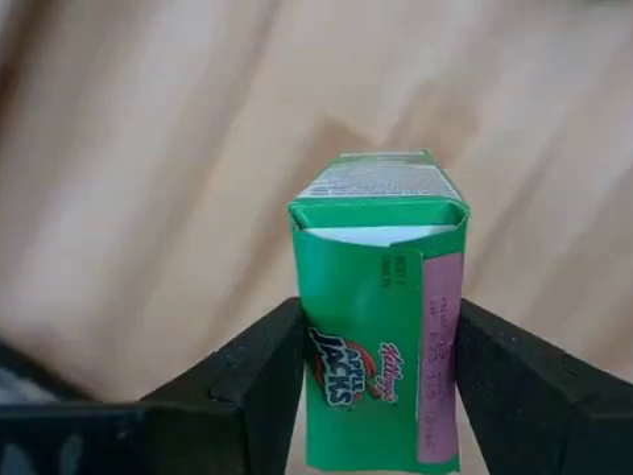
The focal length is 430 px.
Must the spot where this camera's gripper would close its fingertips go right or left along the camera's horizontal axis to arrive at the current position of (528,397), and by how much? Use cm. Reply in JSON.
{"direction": "right", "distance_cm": 1.9}

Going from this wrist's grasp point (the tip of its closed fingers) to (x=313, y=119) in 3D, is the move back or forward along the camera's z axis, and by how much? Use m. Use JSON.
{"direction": "forward", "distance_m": 0.165}

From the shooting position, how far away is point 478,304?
27.9 centimetres

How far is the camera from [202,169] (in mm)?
294

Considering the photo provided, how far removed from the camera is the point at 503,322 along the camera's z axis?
0.286ft

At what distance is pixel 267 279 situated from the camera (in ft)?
0.990

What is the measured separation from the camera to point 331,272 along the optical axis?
0.304ft

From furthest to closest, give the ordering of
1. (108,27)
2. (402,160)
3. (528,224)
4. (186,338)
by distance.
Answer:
(186,338), (108,27), (528,224), (402,160)

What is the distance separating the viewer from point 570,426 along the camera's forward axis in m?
0.057

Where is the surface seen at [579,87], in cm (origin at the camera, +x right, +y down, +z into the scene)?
(15.5, -8.8, 24.3)

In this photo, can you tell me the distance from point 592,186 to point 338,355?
23.3cm

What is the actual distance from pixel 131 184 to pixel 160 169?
0.025m

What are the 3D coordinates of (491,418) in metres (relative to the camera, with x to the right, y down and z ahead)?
(0.034, 0.035, 0.080)

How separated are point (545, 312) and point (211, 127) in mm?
252

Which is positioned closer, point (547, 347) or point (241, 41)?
point (547, 347)

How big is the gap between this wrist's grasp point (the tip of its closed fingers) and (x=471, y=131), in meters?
0.190

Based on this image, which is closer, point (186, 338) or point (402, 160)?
point (402, 160)

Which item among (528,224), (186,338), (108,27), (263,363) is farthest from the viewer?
(186,338)

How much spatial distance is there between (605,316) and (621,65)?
0.505 ft

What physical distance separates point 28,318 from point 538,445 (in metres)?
0.383

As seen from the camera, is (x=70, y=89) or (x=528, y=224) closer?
(x=528, y=224)

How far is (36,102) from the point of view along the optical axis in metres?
0.305

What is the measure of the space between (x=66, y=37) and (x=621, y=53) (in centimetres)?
34.7

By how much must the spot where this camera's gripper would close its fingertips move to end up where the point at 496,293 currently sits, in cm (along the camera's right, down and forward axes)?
(10.3, 1.7, 16.7)

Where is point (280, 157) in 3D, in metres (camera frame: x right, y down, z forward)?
(-0.024, -0.052, 0.283)

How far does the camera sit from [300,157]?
281mm

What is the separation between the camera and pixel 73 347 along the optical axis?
342mm
